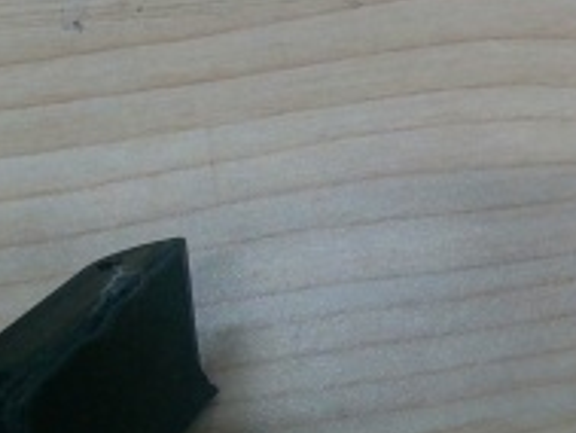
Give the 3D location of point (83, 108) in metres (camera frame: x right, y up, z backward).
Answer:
(-0.036, 0.020, -0.133)

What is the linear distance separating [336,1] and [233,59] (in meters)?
0.02

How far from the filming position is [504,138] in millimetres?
114

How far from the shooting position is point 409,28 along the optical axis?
13.0 cm

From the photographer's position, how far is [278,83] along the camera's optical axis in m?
0.13

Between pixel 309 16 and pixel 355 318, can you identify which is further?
pixel 309 16

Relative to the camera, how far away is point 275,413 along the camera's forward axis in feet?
0.32

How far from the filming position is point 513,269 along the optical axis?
0.334 feet

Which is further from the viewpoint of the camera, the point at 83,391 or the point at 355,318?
the point at 355,318

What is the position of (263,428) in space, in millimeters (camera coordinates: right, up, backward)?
(-3, -31, -98)

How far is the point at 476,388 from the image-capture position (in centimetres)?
9.4

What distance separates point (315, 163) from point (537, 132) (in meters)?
0.04

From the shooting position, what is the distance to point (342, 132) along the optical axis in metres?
0.12

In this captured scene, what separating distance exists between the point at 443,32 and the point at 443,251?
0.05 metres

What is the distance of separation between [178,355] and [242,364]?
19 millimetres

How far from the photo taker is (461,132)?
116 mm

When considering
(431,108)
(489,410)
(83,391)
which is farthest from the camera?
(431,108)

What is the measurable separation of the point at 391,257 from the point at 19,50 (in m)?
0.09

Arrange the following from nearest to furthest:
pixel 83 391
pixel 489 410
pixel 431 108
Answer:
pixel 83 391, pixel 489 410, pixel 431 108

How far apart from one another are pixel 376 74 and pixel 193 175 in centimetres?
3.8

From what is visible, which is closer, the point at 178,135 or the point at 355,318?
the point at 355,318

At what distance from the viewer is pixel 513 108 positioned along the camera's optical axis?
0.12 m

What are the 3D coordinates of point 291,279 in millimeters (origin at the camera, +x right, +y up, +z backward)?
(1, -10, -109)
